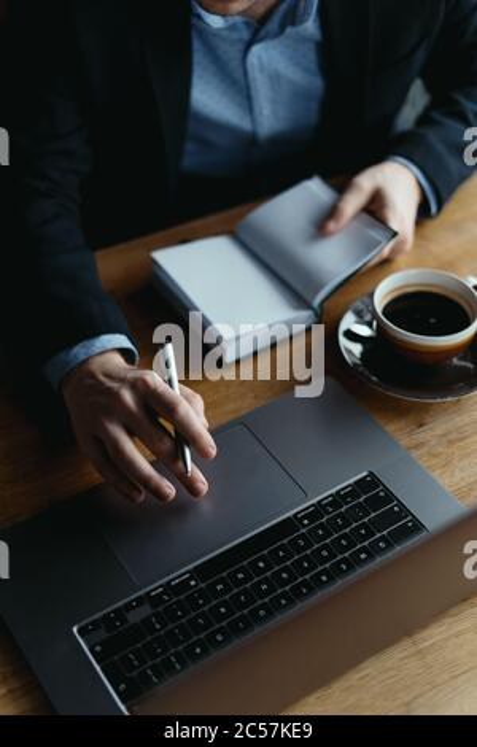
<question>Which one is deeper in the image, the open notebook or the keyboard key at <247, 549>?</question>
<answer>The open notebook sits farther back.</answer>
<question>what is distance of the surface at <366, 110> to the camera</question>
<answer>About 57.8 inches from the camera.</answer>
<question>Given 20 inches, is the white pen nearer the camera than that?</question>
<answer>No.</answer>
<question>depth from camera for the shirt cuff at <85, 353></question>
<answer>The shirt cuff at <85, 353> sits about 46.4 inches away.</answer>
<question>Please report the distance between the lens and the laptop keyboard.</question>
<answer>Approximately 40.5 inches.</answer>
<question>Depth estimate for the surface at <355, 426>, please.</question>
<answer>Close to 45.5 inches.</answer>
<question>Looking at this photo, what's the depth of the surface at <137, 531>?</question>
<answer>Roughly 42.5 inches from the viewpoint.</answer>
